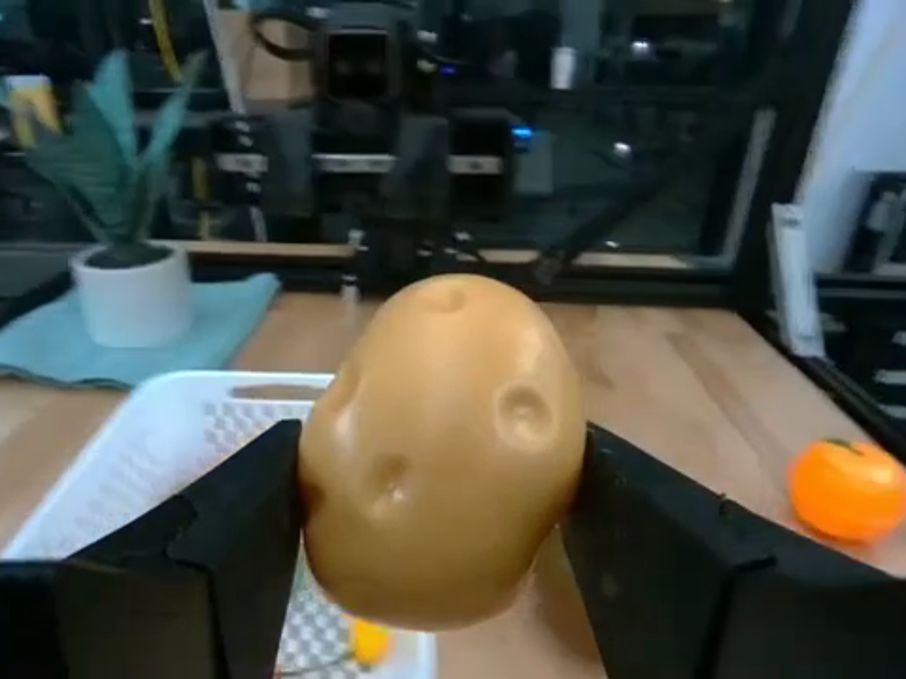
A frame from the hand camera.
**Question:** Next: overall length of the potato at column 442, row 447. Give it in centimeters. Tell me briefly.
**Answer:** 5cm end to end.

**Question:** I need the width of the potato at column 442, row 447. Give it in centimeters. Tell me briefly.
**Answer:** Around 4cm, I'd say.

